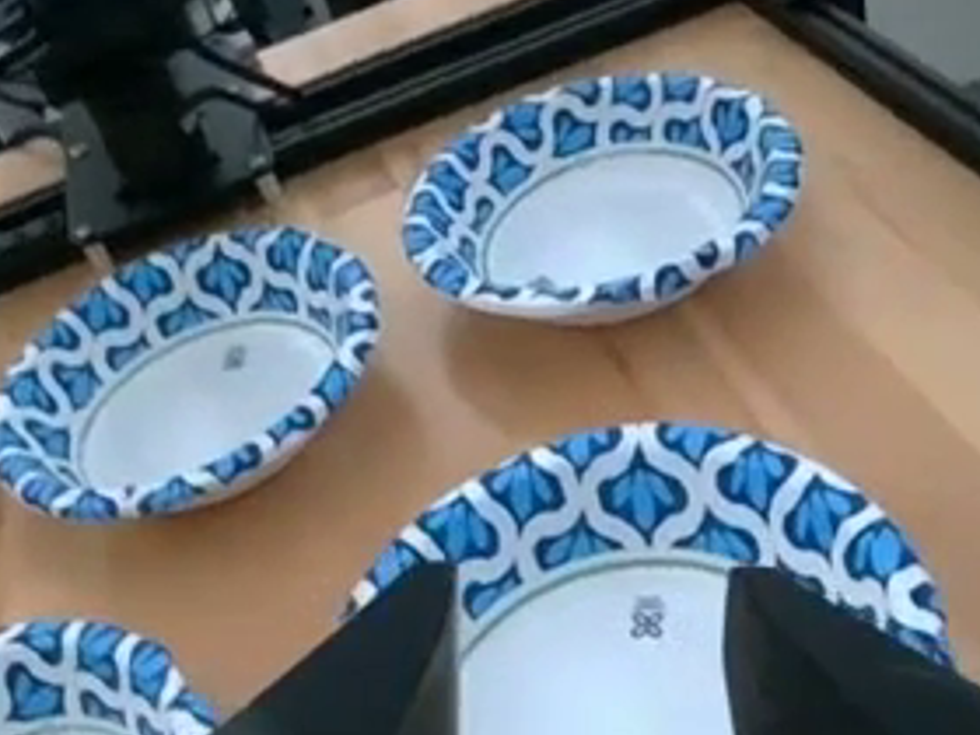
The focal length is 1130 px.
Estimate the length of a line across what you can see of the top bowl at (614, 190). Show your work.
True size ≈ 18.6 cm
Edges: (414, 262), (796, 135)
Size in the image = √((796 − 414)² + (262 − 135)²) = 403 px
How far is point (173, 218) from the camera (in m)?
0.655
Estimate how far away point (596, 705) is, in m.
0.349
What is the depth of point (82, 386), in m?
0.550
